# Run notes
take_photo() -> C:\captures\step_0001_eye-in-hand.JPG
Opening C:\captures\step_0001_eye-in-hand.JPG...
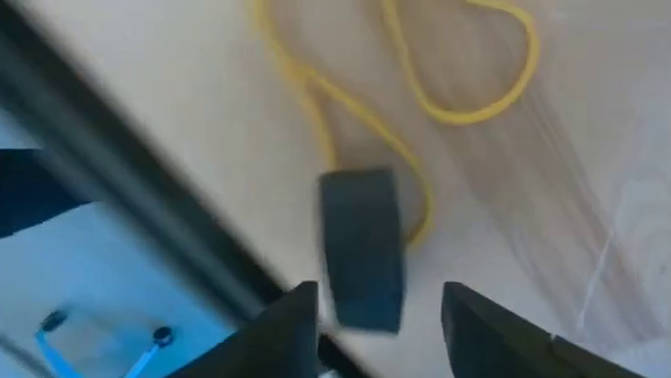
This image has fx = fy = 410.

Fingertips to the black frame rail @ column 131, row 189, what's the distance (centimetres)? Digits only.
7.7
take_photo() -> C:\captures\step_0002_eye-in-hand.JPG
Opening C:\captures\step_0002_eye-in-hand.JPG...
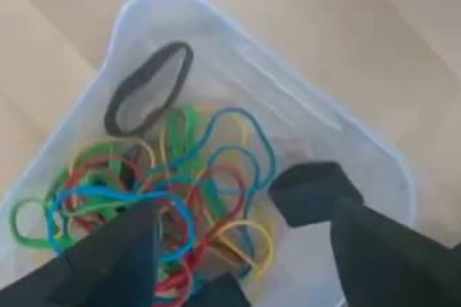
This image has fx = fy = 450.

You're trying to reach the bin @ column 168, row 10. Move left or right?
left
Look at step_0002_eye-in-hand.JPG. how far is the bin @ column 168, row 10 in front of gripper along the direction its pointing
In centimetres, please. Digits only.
15.4
